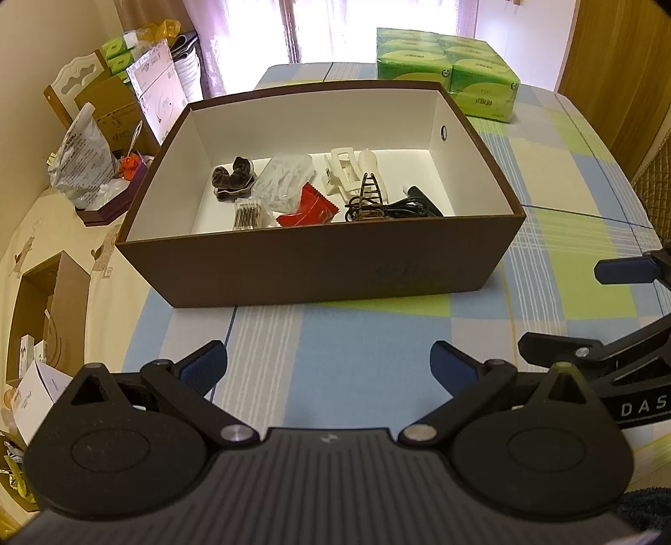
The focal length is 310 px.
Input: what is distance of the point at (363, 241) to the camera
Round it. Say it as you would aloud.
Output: twenty-three centimetres
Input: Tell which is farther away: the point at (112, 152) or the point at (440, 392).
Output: the point at (112, 152)
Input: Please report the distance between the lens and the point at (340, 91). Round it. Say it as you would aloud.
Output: thirty-six centimetres
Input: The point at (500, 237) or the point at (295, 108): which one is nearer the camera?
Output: the point at (500, 237)
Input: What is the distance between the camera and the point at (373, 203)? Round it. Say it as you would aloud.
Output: thirty-five centimetres
